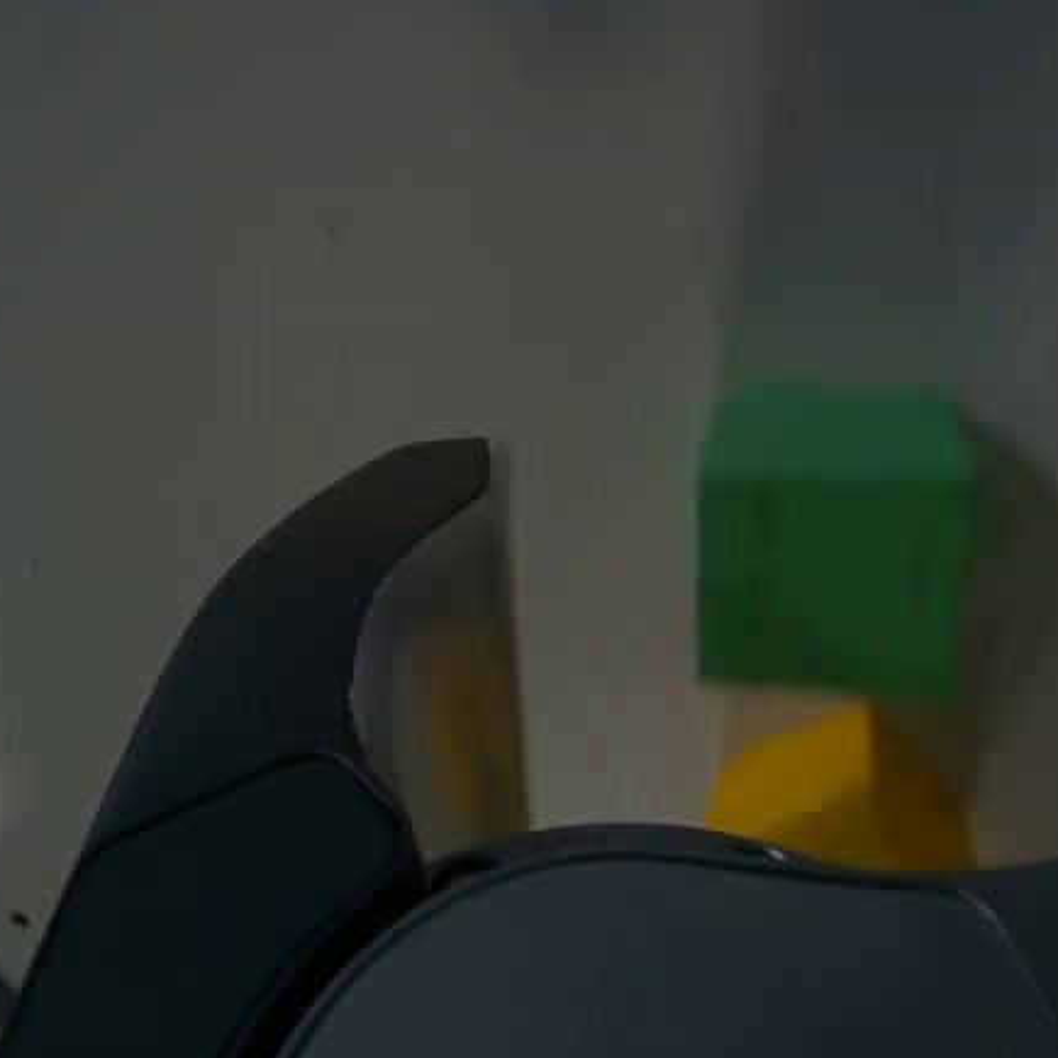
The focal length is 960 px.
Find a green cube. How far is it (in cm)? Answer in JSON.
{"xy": [837, 491], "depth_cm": 14.4}
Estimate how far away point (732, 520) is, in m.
0.151
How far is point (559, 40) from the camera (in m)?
0.157
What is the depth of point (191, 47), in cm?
17.5
